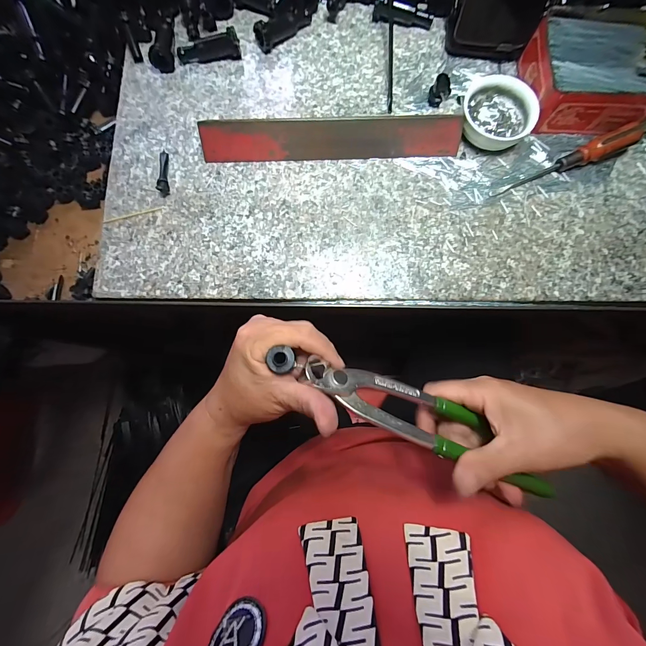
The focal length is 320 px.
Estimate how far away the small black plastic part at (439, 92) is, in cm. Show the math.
Edge pixels: (449, 76), (430, 106)
Physical size across the line of sight ≈ 3.7 cm
Size in the image = √((449 − 430)² + (106 − 76)²) = 36 px
Distance from the camera = focal length × physical size / size in the image = 320 × 3.7 / 36 = 32.9 cm
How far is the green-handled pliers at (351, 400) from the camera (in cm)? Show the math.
Edge pixels: (307, 379), (544, 480)
Physical size across the line of sight ≈ 18.3 cm
Size in the image = √((544 − 307)² + (480 − 379)²) = 258 px
Distance from the camera = focal length × physical size / size in the image = 320 × 18.3 / 258 = 22.7 cm
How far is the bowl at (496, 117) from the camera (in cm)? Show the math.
Edge pixels: (462, 111), (539, 111)
Physical size across the line of sight ≈ 7.8 cm
Size in the image = 539 − 462 = 77 px
Distance from the camera = focal length × physical size / size in the image = 320 × 7.8 / 77 = 32.4 cm
